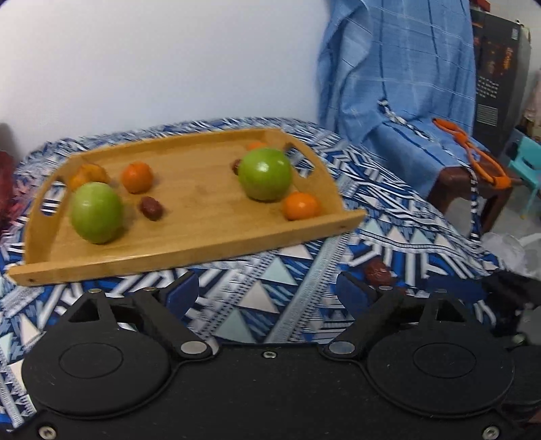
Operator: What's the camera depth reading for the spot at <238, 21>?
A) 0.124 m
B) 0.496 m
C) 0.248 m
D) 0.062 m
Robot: B
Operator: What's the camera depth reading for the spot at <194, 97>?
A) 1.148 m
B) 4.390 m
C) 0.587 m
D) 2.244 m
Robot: C
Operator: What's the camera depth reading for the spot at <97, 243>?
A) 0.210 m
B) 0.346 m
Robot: A
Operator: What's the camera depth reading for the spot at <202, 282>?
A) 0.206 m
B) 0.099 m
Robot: A
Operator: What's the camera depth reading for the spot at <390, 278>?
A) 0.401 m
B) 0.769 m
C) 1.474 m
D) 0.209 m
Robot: D
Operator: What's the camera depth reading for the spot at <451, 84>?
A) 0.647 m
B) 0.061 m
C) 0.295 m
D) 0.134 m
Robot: A
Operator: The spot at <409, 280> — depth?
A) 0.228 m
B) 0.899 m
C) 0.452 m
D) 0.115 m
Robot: A
